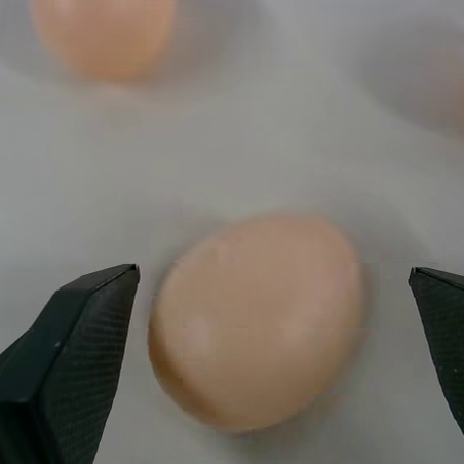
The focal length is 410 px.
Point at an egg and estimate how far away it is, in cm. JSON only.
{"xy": [256, 329], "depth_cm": 8.0}
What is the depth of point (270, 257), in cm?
8.7
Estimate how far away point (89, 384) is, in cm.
7.0
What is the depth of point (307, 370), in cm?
8.2
